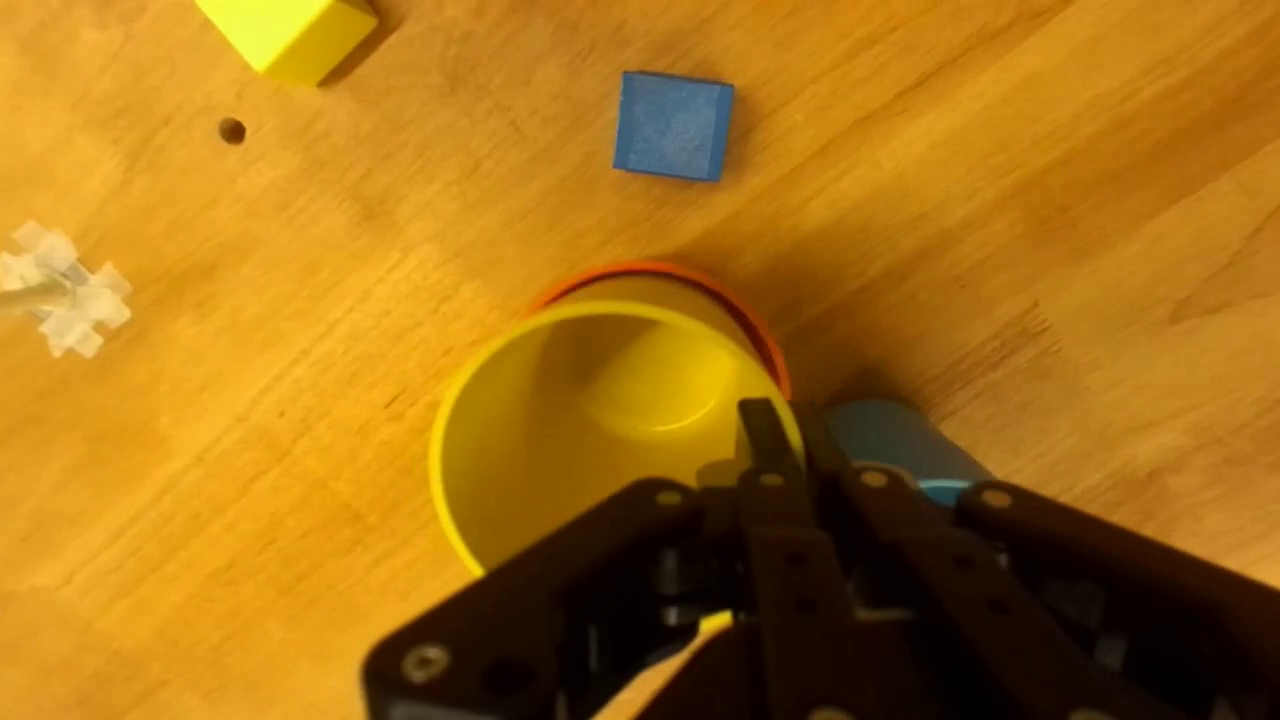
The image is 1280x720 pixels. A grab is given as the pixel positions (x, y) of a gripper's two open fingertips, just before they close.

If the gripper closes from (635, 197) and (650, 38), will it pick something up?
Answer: Yes

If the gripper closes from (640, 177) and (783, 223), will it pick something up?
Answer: No

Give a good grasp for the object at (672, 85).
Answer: [[591, 113], [757, 136]]

